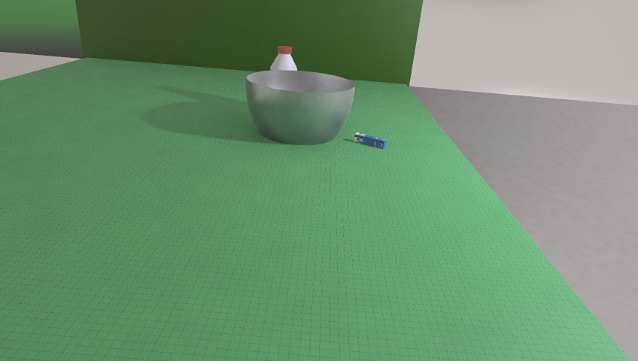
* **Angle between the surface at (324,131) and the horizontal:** 68°
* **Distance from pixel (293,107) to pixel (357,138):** 154 mm
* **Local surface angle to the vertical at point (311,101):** 3°
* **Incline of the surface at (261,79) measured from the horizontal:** 88°
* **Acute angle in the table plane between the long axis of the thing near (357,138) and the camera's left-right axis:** 30°
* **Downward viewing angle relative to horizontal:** 24°
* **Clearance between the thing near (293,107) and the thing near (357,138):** 27 mm
